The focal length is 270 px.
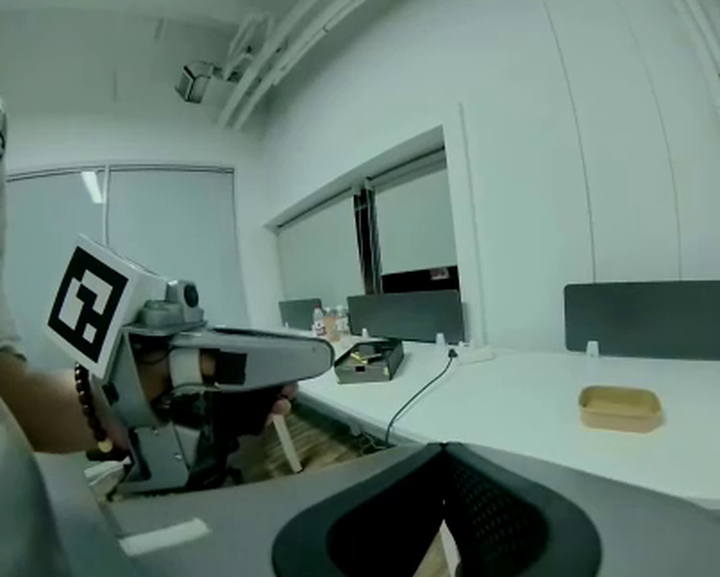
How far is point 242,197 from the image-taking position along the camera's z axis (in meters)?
2.761

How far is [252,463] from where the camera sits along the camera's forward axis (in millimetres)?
1699

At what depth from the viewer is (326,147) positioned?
1.898m

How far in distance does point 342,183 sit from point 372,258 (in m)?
0.559

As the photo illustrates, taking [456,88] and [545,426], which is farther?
[456,88]

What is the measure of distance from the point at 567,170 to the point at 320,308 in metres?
1.700

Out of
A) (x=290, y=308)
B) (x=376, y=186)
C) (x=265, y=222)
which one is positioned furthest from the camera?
(x=265, y=222)

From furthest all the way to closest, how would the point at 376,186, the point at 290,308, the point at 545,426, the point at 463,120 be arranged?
the point at 290,308, the point at 376,186, the point at 463,120, the point at 545,426

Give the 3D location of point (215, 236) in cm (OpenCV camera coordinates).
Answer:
(-140.8, -50.1, 263.1)

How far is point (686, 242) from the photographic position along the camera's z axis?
44.8cm

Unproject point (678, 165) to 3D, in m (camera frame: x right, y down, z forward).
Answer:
(0.960, -0.447, 0.443)

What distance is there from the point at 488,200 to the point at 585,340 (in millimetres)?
673

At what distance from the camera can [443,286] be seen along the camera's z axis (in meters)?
1.423

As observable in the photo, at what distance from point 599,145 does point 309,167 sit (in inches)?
75.19

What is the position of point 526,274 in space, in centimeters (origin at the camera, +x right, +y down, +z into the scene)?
(63.4, -6.7, 91.2)

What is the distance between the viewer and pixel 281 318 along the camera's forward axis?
261.1 centimetres

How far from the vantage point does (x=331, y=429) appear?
198.8 cm

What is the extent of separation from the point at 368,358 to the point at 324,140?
1.650m

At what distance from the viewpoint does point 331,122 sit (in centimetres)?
183.0

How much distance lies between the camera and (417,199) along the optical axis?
1.526 m

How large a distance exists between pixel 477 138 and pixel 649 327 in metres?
0.996

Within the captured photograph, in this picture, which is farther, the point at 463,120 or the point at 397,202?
the point at 397,202

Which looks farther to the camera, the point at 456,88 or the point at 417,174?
the point at 417,174
